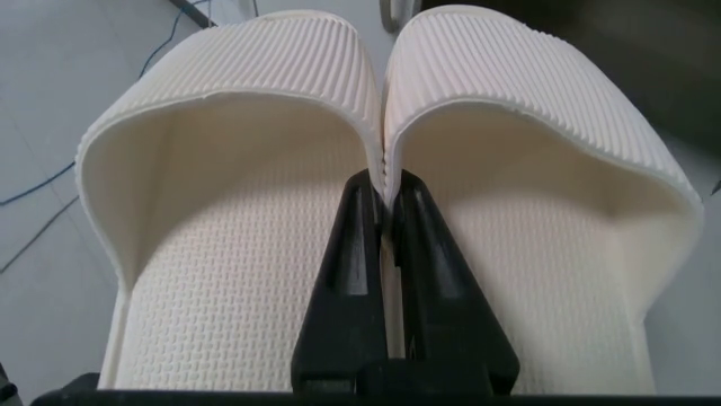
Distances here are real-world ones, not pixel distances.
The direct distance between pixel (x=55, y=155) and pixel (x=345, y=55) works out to 135.1 cm.
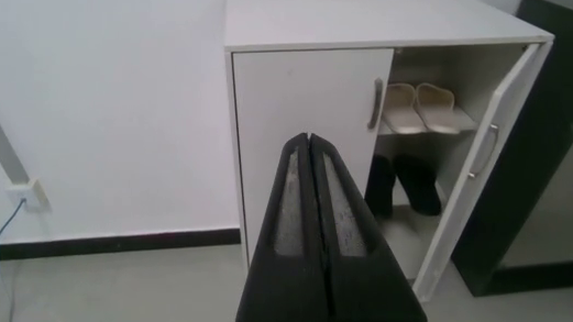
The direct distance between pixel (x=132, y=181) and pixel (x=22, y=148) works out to 27.5 cm.
